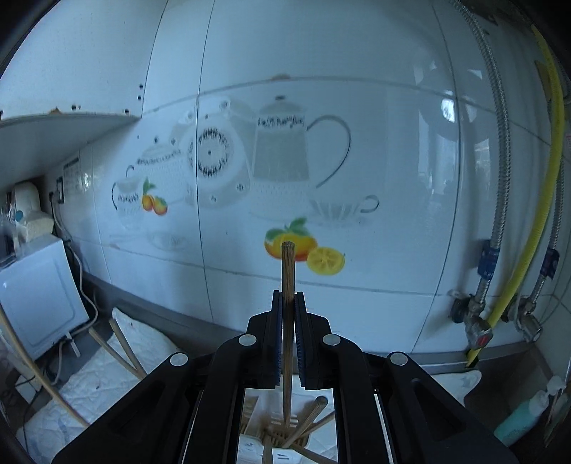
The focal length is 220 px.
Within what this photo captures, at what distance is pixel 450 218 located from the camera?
0.668 ft

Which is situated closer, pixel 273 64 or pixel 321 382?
pixel 321 382

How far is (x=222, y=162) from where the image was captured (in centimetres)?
25.6

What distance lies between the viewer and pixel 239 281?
0.998 feet

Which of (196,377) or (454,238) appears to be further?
(454,238)

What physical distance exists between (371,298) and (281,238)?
5.46 inches

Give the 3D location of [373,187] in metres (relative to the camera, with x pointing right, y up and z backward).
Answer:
(0.096, 0.060, -0.221)

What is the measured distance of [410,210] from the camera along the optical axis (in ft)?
0.71

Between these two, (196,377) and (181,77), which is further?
(181,77)

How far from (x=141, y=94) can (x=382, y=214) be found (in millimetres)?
409

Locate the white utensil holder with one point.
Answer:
[249, 448]

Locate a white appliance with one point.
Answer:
[35, 296]

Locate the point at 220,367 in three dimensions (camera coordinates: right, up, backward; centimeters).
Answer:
(-2.1, -4.1, -6.2)

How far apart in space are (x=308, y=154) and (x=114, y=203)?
37.9 centimetres

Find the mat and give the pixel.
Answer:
(92, 389)

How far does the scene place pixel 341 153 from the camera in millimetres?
218

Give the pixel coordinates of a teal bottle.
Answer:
(524, 417)

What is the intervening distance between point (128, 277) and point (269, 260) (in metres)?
0.34

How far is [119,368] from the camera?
30.7 centimetres

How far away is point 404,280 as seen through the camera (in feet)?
0.79

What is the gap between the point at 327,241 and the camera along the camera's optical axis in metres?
0.25
